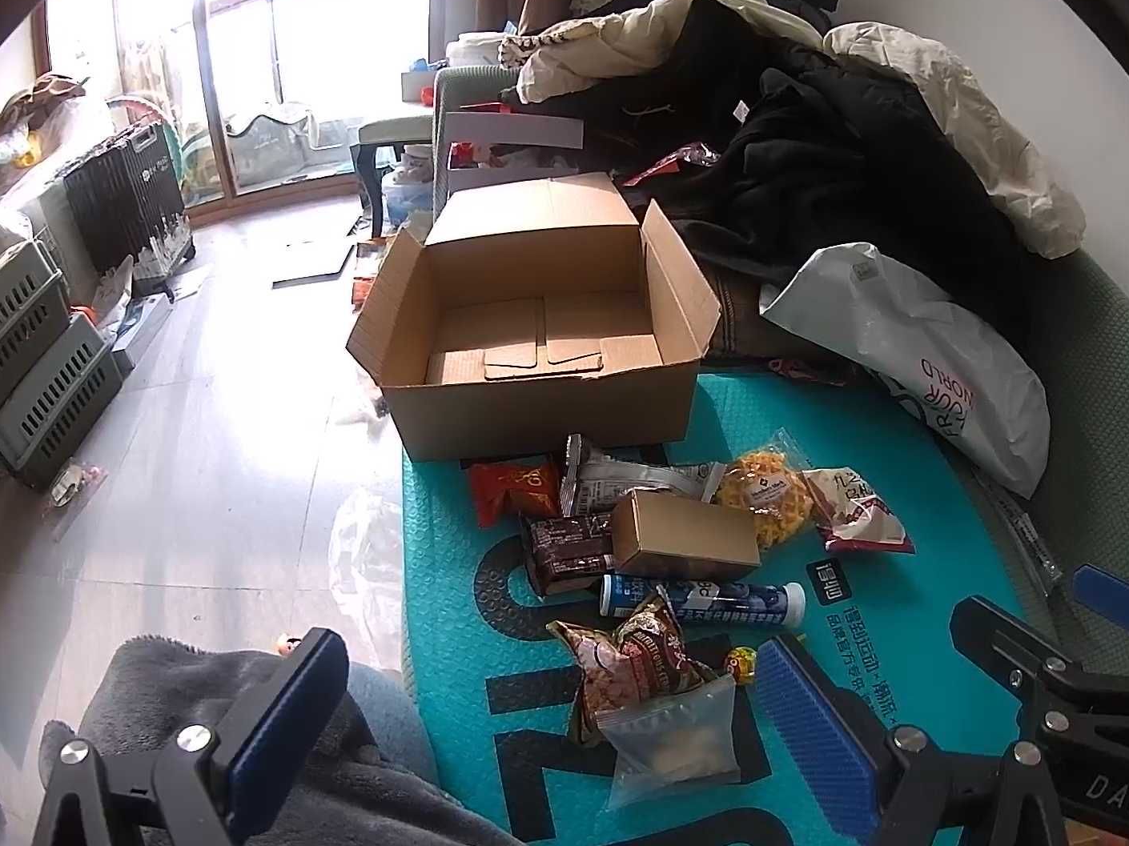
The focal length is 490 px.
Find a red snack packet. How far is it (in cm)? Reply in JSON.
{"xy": [501, 490], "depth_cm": 34.1}
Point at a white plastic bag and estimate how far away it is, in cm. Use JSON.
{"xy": [675, 743], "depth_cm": 26.1}
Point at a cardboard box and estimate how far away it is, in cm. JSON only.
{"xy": [541, 317], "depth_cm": 50.0}
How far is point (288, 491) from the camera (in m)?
0.846
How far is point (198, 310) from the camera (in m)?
1.187
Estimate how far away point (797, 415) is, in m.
0.448
